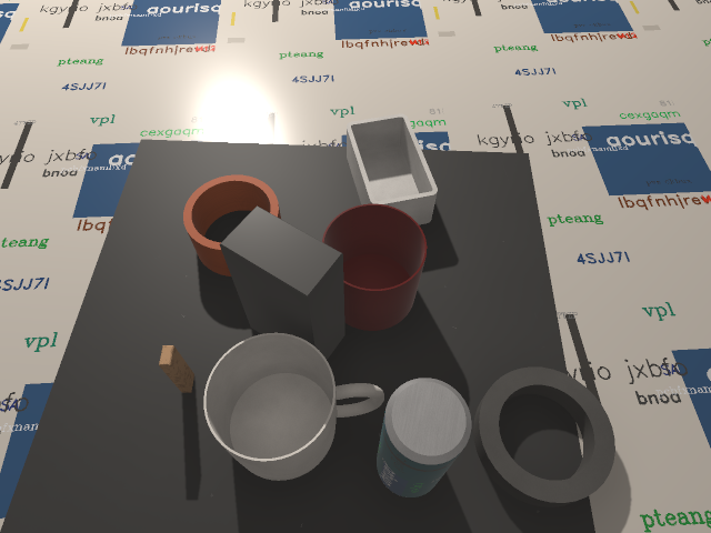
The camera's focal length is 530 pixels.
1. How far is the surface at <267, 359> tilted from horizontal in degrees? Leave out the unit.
88
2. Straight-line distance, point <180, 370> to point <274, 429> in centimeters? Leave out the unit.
9.2
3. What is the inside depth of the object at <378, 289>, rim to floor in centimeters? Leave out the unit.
7.7
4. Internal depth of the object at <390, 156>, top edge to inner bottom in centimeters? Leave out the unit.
4.2
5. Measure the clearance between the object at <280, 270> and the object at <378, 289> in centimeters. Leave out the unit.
0.9
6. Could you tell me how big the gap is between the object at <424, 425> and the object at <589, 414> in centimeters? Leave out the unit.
3.2
